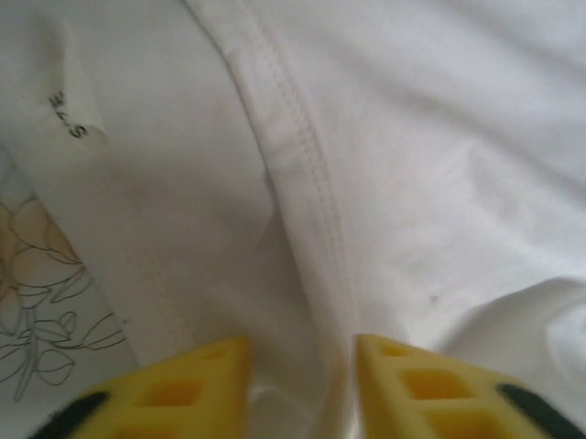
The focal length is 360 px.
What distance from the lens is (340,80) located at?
113 millimetres

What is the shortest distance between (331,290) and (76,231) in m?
0.075

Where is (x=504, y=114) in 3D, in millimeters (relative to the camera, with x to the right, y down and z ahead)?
(76, -38, 128)

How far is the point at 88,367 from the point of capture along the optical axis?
0.097 metres

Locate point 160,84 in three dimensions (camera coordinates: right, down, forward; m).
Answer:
(-0.038, -0.039, 0.101)

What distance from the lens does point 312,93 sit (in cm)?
11.1

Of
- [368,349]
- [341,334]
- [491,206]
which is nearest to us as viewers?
[368,349]

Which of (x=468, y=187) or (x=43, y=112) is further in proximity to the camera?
(x=468, y=187)

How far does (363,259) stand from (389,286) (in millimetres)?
13

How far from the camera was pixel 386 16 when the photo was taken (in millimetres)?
117

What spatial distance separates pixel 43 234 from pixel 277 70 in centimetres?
8.0

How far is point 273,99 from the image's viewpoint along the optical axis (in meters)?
0.108

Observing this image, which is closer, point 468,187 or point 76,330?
point 76,330

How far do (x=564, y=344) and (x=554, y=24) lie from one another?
0.402ft

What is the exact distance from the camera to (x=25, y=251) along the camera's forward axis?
9.3cm

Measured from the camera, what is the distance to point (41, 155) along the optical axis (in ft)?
0.308

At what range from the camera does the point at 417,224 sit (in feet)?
0.395

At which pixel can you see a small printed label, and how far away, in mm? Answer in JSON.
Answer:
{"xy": [69, 115], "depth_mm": 95}
